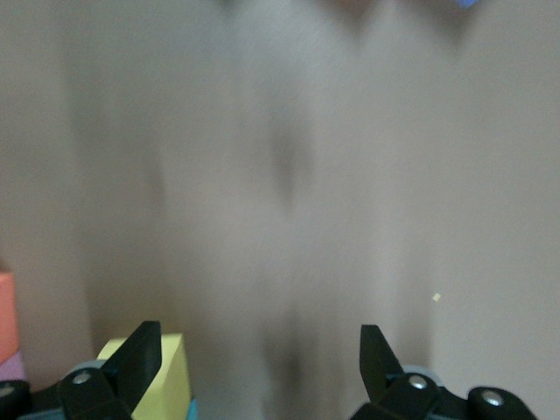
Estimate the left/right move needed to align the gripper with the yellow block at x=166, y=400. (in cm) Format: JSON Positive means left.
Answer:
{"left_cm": 6.4}
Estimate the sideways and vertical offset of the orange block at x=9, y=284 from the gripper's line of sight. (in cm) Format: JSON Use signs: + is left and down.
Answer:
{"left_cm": 19.0, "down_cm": -0.3}
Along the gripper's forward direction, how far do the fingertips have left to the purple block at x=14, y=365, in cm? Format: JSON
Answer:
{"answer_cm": 8.4}
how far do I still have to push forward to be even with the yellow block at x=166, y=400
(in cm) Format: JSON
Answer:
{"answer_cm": 4.5}
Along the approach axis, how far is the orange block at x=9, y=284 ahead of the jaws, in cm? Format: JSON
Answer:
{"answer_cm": 8.1}
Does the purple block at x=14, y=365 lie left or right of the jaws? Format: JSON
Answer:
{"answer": "left"}
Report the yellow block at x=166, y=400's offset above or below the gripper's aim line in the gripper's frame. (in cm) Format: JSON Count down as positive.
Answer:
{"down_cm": 6.1}
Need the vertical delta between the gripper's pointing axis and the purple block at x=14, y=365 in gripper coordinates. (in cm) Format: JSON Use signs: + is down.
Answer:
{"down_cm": 5.9}
